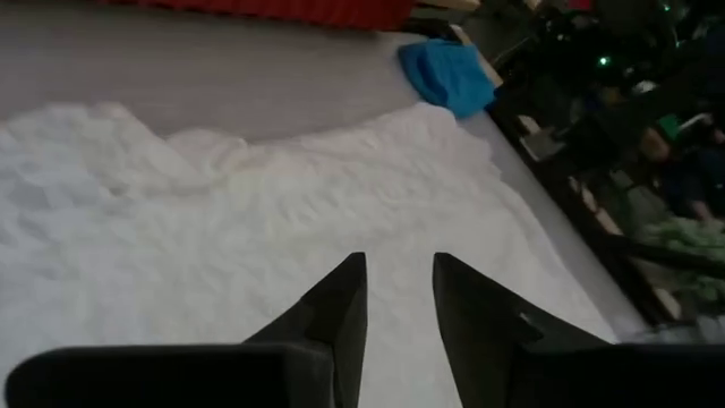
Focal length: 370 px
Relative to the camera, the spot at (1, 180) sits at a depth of 22.8 centimeters.
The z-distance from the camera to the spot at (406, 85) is 60.8 centimeters.
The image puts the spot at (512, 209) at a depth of 58.1 centimeters.
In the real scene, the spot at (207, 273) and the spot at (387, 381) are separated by 17.5 centimeters, point to point.
